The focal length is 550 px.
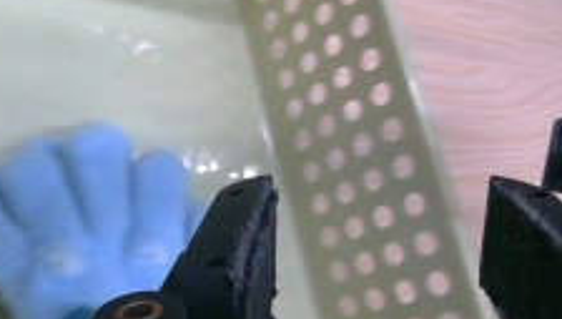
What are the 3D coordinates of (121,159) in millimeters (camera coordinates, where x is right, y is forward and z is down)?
(-56, 199, 0)

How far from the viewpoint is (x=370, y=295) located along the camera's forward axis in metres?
0.217

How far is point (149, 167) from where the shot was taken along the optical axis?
204 mm

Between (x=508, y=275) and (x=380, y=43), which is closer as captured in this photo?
(x=508, y=275)

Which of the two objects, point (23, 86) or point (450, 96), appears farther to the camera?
point (450, 96)

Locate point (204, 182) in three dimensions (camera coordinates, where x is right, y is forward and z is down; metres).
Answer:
(-0.031, 0.233, 0.010)

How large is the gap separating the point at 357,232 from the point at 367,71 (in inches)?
2.57

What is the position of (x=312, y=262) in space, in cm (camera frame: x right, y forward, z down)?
(1.4, 24.1, 4.6)

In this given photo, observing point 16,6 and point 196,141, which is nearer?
point 16,6

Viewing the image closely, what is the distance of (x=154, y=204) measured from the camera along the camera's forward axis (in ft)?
0.643

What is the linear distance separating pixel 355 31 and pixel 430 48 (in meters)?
0.179

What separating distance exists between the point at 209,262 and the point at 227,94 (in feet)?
0.610

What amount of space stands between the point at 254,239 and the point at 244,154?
6.45 inches

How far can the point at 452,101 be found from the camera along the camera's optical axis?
37.8cm

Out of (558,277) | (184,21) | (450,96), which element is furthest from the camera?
(450,96)

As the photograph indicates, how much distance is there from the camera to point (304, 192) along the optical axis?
0.245 meters

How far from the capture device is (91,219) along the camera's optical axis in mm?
179

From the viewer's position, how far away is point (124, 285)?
17.0 centimetres

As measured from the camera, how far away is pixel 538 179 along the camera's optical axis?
41.6cm

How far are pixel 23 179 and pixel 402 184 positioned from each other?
5.10 inches

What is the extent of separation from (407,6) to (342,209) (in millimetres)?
214

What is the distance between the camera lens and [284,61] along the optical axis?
0.254m

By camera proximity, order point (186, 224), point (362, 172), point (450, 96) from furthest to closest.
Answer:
point (450, 96) → point (362, 172) → point (186, 224)
